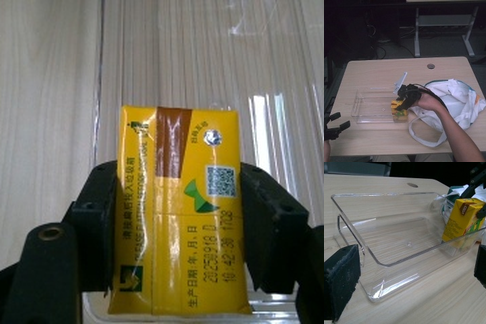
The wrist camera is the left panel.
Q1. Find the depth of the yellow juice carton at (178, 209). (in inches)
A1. 3.0

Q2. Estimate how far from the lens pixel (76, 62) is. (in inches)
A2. 9.3

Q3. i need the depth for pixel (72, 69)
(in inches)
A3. 9.2

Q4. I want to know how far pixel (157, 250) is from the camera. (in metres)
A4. 0.072

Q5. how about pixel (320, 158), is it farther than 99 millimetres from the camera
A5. Yes

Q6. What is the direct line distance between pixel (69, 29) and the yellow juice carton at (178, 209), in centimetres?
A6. 22.8

